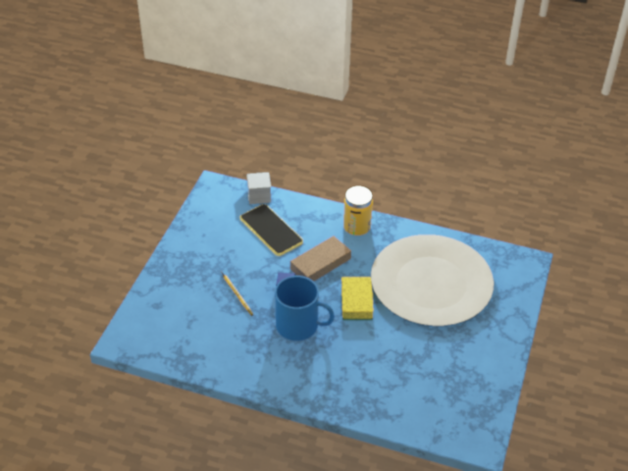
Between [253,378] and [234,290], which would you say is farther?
[234,290]

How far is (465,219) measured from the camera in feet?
10.862

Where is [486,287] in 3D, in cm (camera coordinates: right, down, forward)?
(37.3, 11.2, 220.9)

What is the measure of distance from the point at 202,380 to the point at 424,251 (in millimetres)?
590

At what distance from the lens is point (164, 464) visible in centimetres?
265.6

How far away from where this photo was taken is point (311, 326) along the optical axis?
210.2 centimetres

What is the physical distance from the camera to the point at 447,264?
2270mm

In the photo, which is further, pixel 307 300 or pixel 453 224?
pixel 453 224

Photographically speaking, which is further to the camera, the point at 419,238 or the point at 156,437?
the point at 156,437

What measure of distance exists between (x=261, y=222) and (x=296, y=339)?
1.156 feet

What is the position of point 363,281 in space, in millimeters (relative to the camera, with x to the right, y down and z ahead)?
(107, 98, 2197)

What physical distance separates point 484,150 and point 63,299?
1.515 metres

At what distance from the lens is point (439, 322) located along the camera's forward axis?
84.10 inches

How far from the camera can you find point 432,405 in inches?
79.04

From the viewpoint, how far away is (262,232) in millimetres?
2329

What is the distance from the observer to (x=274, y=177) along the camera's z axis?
3443 mm

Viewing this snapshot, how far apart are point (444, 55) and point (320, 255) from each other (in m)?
1.915
